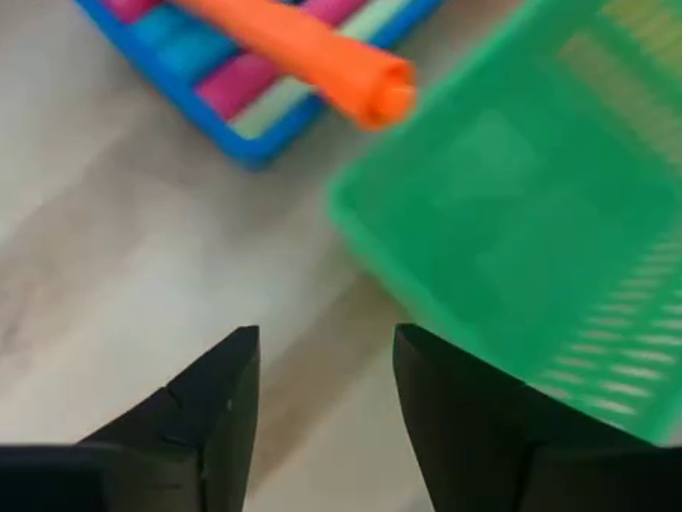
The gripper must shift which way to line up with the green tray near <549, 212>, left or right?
right
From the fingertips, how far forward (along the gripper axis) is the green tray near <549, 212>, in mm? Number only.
100
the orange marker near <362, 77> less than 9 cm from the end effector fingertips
Yes
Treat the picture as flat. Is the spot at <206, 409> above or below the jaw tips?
Below
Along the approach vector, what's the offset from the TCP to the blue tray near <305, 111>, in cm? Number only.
6.7
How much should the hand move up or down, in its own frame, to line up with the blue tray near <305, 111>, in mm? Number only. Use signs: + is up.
48
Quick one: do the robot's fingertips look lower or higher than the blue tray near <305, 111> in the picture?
Lower
